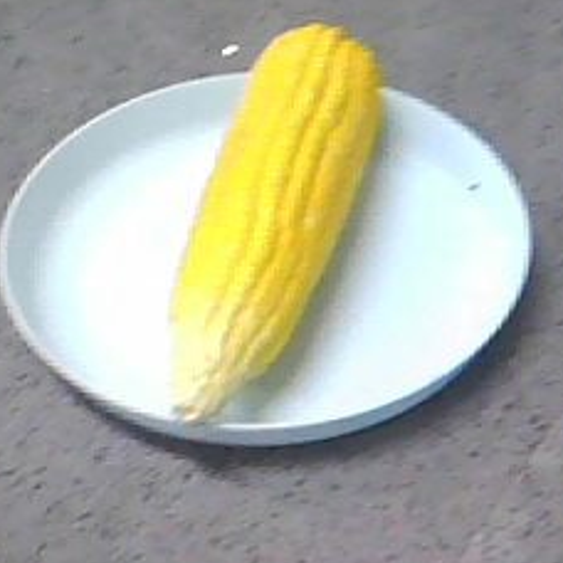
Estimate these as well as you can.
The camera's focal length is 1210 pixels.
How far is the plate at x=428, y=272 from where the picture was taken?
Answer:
44.3 cm.
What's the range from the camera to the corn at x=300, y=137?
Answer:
41.9 cm.
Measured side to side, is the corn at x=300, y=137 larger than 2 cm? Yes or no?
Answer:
Yes.
